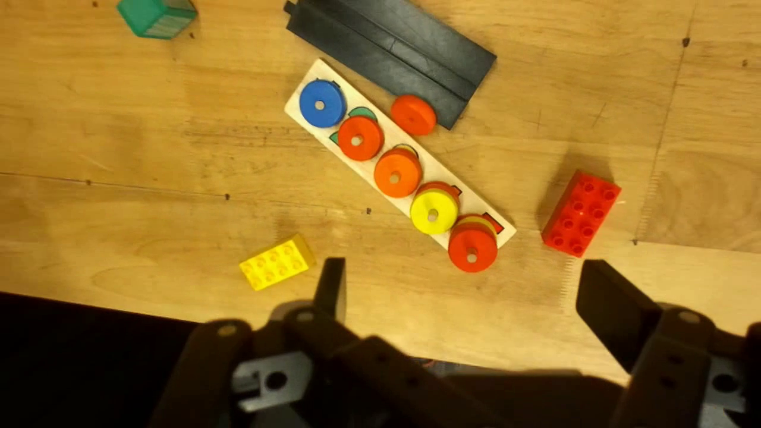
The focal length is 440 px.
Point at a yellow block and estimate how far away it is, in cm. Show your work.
Pixel: (283, 260)
Edges: (248, 279), (308, 248)
Apparent span = √((308 - 248)² + (279 - 248)²) = 68 px
True span ≈ 6.7 cm
Distance from the camera = focal length · true span / apparent span = 440 · 6.7 / 68 = 43.4 cm
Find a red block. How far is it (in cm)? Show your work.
Pixel: (590, 194)
Edges: (559, 250), (599, 178)
Apparent span = √((599 - 559)² + (250 - 178)²) = 82 px
True span ≈ 6.3 cm
Distance from the camera = focal length · true span / apparent span = 440 · 6.3 / 82 = 33.8 cm
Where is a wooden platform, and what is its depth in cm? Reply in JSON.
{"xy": [164, 173], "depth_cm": 42.1}
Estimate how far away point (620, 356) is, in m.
0.132
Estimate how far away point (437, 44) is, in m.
0.323
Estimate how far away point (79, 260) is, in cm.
48.0
